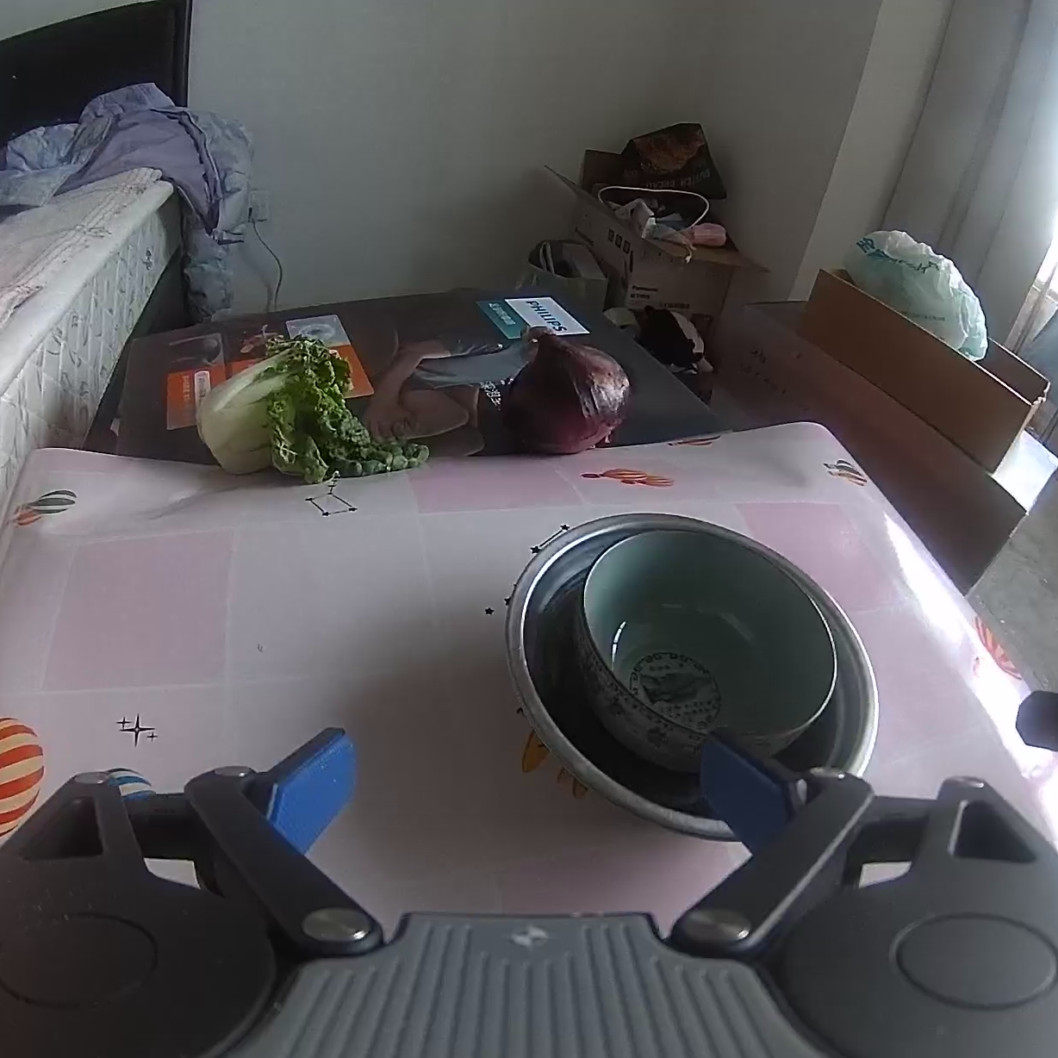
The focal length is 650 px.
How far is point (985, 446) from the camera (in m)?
0.720
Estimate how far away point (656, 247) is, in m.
1.277
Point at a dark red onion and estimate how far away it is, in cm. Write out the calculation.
Location: (566, 398)
Edges: (512, 382), (621, 420)
Apparent span = sqrt((621 - 512)^2 + (420 - 382)^2) = 115 px
Physical span: about 8.7 cm
Distance from the camera = focal length * physical span / apparent span = 650 * 8.7 / 115 = 49.2 cm
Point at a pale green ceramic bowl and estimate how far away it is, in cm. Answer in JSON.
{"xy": [695, 631], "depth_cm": 29.7}
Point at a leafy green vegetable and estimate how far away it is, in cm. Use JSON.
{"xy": [284, 413], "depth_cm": 39.4}
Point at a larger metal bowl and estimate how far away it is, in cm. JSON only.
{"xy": [543, 662], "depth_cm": 25.3}
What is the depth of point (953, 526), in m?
0.788
